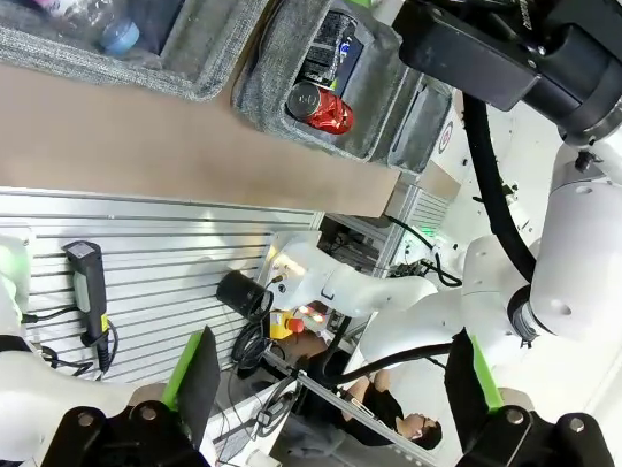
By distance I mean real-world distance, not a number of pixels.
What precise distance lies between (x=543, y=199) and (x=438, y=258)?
179.2 centimetres

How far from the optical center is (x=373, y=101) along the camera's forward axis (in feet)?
2.269

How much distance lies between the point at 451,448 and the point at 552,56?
4200 mm

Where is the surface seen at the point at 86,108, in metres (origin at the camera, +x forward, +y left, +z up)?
(0.334, 0.205, 0.115)

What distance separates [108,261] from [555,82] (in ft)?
2.064

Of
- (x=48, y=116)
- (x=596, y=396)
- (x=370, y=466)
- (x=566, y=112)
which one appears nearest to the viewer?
(x=566, y=112)

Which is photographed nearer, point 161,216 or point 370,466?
point 161,216

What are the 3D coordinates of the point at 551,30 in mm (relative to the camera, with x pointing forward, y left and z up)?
(167, -120, 102)

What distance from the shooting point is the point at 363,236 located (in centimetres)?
219.5

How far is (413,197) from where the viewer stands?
201.8cm

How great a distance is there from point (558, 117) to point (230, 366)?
3.501 ft

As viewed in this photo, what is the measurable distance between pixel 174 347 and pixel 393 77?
27.58 inches

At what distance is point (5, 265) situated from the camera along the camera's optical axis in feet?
1.434

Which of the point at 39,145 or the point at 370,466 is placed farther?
the point at 370,466

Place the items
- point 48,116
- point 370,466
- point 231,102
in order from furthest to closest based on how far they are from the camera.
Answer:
point 370,466
point 231,102
point 48,116

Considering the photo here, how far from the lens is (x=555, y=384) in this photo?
9.863 ft

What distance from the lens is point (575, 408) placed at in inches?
113.35

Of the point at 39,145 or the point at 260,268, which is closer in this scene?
the point at 39,145

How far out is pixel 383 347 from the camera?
873 millimetres

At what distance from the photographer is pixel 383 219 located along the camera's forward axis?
6.907 ft

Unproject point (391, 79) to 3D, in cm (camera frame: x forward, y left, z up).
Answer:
(67.4, -13.7, 26.2)

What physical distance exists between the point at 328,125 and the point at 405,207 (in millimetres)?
1485

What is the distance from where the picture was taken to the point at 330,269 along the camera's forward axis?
1.006m
